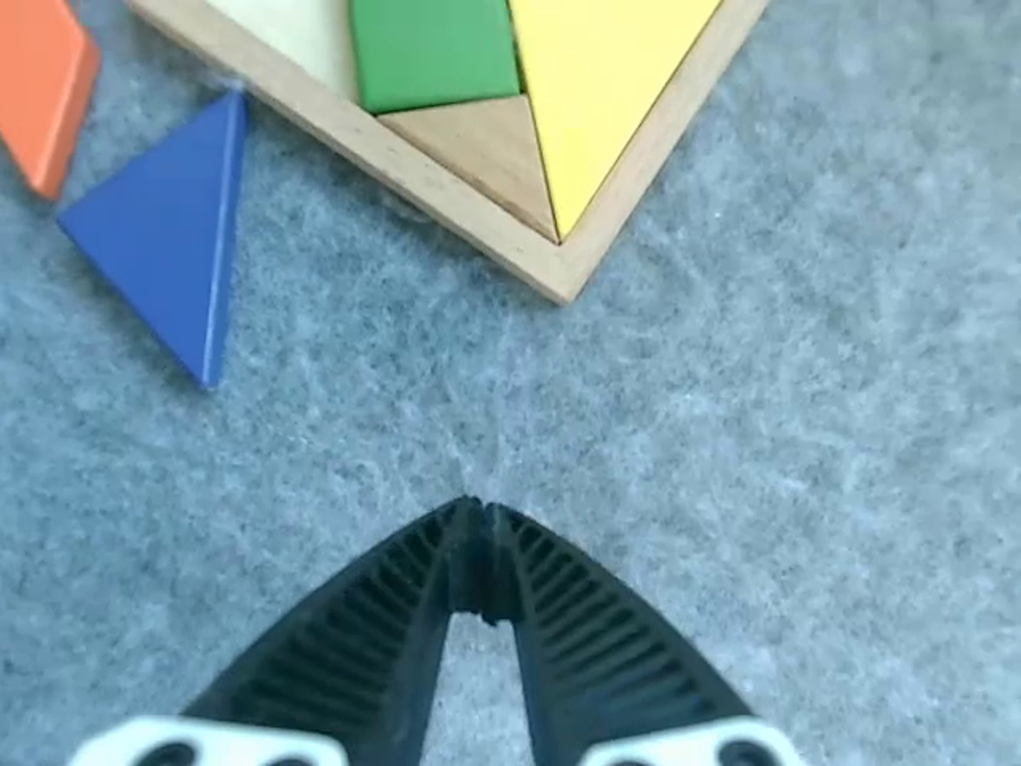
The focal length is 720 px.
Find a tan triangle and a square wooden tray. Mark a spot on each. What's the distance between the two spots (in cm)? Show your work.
Tan triangle: at (484, 142), depth ≈ 16.1 cm
Square wooden tray: at (559, 270), depth ≈ 16.4 cm
Gap across the image ≈ 3.3 cm
Depth gap = 16.4 - 16.1 = 0.3 cm
Total distance = √(gap across the image² + depth gap²) = √(3.3² + 0.3²) = 3.3 cm
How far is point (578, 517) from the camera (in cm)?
17.0
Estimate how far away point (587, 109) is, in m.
0.165
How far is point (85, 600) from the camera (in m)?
0.154
